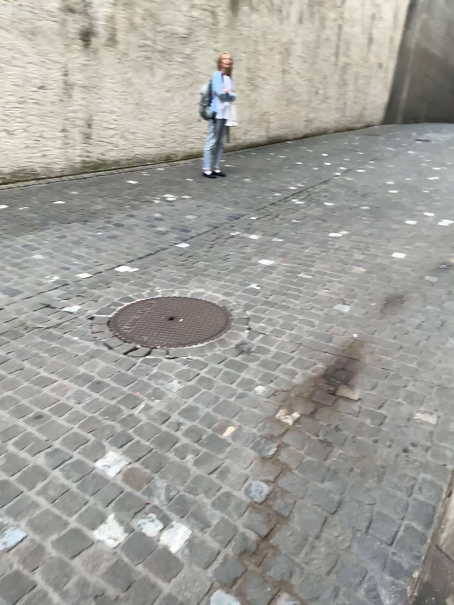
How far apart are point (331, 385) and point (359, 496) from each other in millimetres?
678

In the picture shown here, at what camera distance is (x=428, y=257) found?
4.18 metres

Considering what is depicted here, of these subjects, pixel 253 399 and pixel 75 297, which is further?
pixel 75 297

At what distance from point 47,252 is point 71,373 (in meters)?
1.83

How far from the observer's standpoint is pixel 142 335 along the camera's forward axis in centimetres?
281

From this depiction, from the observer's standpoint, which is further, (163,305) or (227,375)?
(163,305)

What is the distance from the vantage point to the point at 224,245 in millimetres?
4387

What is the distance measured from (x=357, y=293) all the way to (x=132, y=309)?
1531mm

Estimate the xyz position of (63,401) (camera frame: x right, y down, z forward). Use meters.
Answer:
(-0.71, 0.46, 2.19)

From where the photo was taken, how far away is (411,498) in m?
1.81

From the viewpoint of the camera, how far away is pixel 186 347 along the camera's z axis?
272 centimetres

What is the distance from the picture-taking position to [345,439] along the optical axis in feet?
6.81

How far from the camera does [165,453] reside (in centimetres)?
195

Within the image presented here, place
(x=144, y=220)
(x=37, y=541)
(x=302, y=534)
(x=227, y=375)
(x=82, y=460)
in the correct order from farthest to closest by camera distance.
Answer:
(x=144, y=220) → (x=227, y=375) → (x=82, y=460) → (x=302, y=534) → (x=37, y=541)

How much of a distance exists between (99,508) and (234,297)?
188 cm

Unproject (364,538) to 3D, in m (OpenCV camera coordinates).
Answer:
(0.46, 0.81, 1.66)

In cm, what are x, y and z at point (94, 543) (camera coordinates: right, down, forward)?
(-40, 76, 154)

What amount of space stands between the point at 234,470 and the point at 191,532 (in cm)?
32

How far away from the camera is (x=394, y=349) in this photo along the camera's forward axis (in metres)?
2.75

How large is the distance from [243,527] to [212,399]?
2.31 ft

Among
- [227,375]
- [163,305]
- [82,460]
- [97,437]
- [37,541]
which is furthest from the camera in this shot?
[163,305]

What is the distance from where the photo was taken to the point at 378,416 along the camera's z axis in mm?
2215
